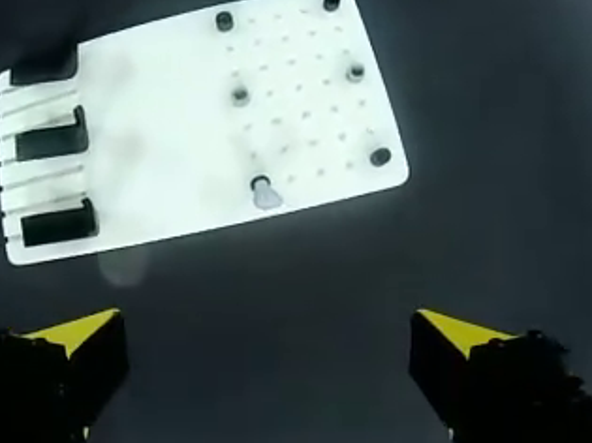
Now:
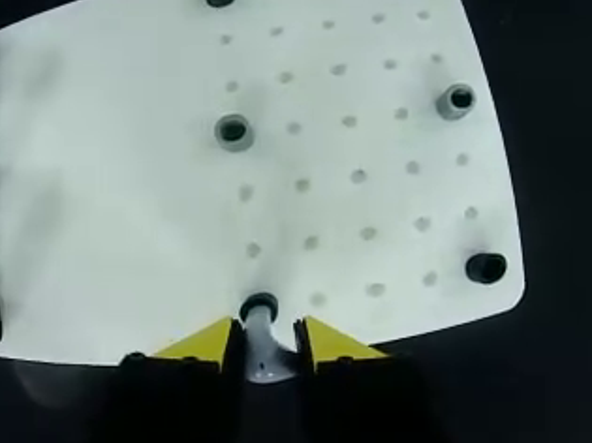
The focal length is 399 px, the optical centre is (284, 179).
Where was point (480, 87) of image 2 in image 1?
[370, 64]
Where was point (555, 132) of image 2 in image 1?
[422, 85]
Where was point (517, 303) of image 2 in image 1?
[406, 179]
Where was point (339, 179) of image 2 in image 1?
[295, 117]
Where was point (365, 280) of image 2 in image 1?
[314, 167]
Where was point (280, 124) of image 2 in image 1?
[263, 92]
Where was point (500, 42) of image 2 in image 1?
[386, 38]
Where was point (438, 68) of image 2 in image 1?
[347, 56]
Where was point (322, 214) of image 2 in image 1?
[288, 135]
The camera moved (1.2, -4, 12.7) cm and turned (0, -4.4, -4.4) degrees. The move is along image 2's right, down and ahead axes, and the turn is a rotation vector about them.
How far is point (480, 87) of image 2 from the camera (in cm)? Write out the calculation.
Same point in image 1: (370, 64)
Lens distortion: too large to triangulate
Estimated depth ≈ 13.9 cm
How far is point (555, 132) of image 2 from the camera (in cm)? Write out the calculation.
Same point in image 1: (422, 85)
Lens distortion: too large to triangulate
Estimated depth ≈ 14.1 cm
